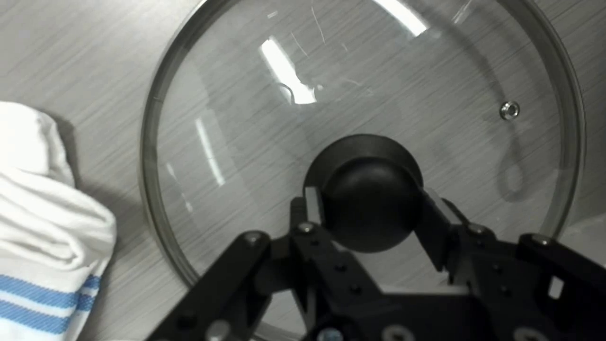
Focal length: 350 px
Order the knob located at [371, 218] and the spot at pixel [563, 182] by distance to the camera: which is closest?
knob located at [371, 218]
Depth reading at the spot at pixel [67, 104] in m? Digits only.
0.202
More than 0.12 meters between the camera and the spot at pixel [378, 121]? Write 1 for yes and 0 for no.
1
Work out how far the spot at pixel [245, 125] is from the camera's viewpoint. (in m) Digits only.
0.211
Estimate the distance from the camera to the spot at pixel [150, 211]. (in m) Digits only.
0.209
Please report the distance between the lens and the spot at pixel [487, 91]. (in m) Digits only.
0.215
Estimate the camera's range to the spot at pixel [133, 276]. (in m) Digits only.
0.233
